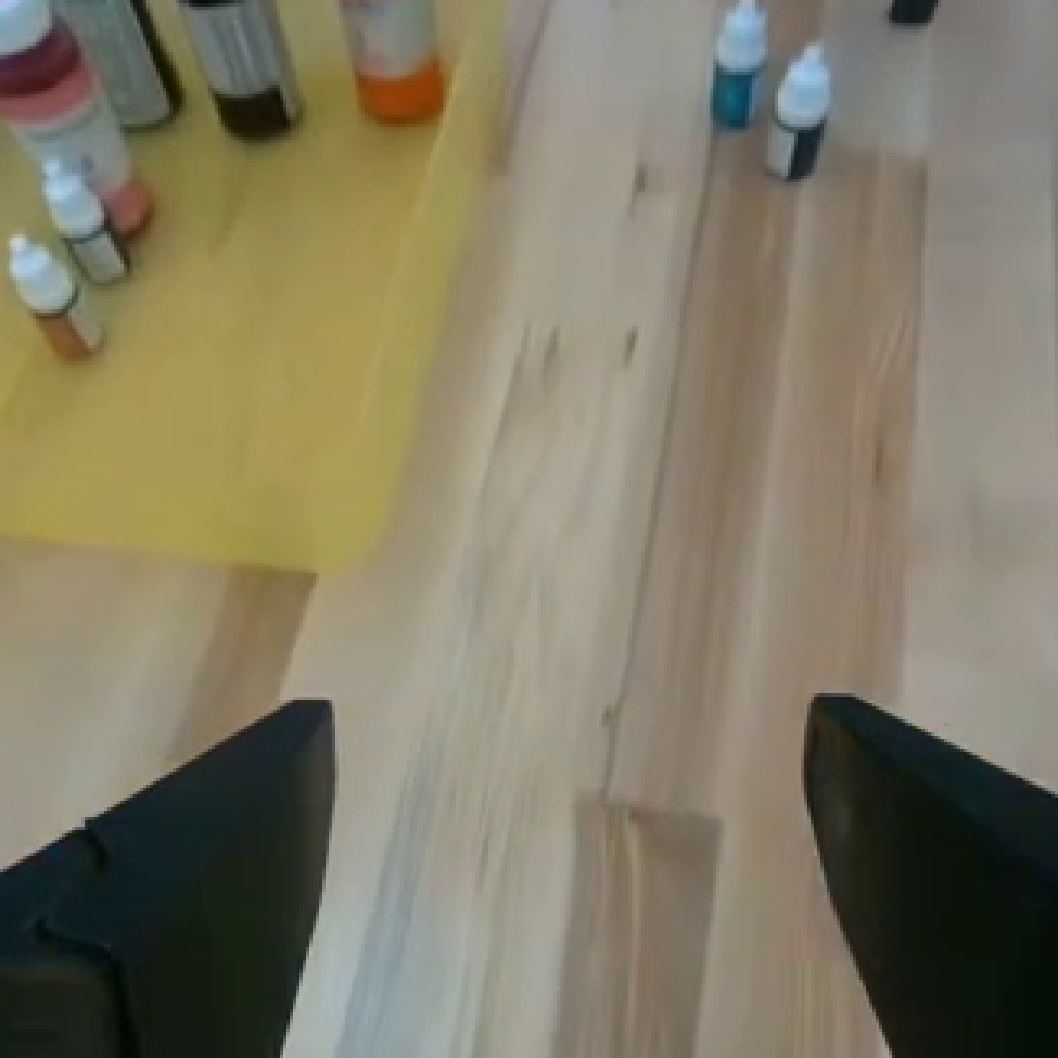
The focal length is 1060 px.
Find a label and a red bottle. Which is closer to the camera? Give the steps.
Label: at (392, 30), depth ≈ 38.2 cm
Red bottle: at (37, 79), depth ≈ 33.8 cm
Comparison: 33.8 < 38.2
Closer to the camera: red bottle
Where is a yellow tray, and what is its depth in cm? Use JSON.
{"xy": [209, 444], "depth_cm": 35.7}
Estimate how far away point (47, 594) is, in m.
0.336
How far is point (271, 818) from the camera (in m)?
0.084
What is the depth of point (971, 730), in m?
0.289
